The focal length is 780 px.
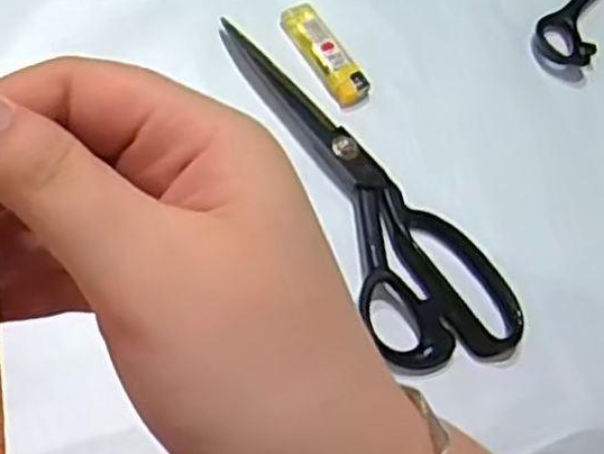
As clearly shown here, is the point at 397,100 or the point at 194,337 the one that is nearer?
the point at 194,337

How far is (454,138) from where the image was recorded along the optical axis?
0.48 metres

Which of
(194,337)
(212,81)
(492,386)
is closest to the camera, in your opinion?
(194,337)

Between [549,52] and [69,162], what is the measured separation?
42.6 cm

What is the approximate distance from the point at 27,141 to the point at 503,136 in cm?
37.2

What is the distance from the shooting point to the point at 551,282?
1.479ft

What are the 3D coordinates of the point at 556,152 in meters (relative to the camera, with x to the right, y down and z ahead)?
(0.149, -0.046, 0.491)

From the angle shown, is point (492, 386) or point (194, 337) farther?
point (492, 386)

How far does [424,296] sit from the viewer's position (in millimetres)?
426

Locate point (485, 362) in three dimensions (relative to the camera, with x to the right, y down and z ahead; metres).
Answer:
(0.091, 0.068, 0.419)

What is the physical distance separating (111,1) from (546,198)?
292 millimetres

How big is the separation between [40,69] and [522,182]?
1.144ft

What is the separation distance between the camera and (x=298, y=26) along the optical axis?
497 millimetres

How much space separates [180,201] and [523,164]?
1.133ft

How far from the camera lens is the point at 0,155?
0.16 metres

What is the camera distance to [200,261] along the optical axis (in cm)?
16.6

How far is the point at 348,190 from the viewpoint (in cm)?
44.3

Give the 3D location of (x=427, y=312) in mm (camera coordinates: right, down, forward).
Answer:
(63, 44, 423)

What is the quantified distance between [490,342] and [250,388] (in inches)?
10.73

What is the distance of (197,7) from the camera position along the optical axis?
495mm

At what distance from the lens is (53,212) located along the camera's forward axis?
16.0 cm

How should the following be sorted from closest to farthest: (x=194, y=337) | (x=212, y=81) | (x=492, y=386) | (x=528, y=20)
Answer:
(x=194, y=337) → (x=492, y=386) → (x=212, y=81) → (x=528, y=20)

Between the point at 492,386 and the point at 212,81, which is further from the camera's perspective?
the point at 212,81
